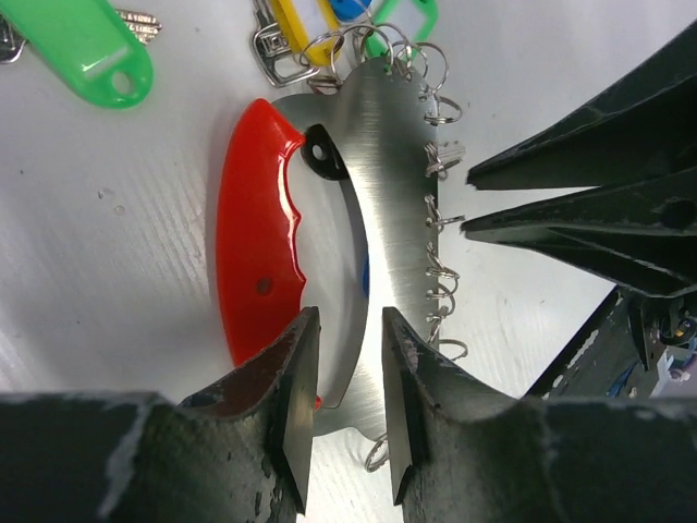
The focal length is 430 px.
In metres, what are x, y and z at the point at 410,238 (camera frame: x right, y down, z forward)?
(0.022, -0.009, 0.175)

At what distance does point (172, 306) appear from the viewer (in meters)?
0.129

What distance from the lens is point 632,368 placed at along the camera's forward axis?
34.4 centimetres

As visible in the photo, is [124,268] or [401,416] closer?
[401,416]

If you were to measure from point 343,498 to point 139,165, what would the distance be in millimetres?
148

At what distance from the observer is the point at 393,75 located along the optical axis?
6.40 inches

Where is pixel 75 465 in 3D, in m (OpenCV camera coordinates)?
(-0.020, 0.015, 0.030)

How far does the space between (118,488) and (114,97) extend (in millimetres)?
115

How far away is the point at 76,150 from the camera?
0.365ft

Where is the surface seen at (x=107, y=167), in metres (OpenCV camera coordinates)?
(-0.068, -0.026, 0.116)

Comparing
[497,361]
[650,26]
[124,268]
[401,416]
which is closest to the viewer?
[401,416]

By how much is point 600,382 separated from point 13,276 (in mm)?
355

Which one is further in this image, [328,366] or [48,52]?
[328,366]

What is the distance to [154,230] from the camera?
124mm

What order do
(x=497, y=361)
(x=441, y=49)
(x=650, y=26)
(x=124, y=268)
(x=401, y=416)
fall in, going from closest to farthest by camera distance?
(x=401, y=416) → (x=124, y=268) → (x=441, y=49) → (x=497, y=361) → (x=650, y=26)

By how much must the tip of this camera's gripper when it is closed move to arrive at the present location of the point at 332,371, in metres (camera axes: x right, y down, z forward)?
(-0.006, 0.024, 0.016)

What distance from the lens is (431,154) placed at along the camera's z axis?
6.94 inches

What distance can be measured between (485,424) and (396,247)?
0.133 m

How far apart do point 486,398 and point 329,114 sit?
0.376 ft

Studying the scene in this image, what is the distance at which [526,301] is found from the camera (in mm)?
251

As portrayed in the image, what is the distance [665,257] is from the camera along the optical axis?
14.0cm

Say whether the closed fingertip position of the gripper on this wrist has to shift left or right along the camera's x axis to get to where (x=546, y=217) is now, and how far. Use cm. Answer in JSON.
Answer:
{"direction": "right", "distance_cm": 6.7}

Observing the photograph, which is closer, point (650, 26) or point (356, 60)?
point (356, 60)

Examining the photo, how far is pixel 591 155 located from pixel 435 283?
7.7 centimetres

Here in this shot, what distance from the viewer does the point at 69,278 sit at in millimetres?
112

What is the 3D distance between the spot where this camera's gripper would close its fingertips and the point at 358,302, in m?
0.021

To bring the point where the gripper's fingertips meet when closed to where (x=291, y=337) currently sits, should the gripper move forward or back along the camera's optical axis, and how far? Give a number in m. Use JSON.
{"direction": "back", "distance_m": 0.038}
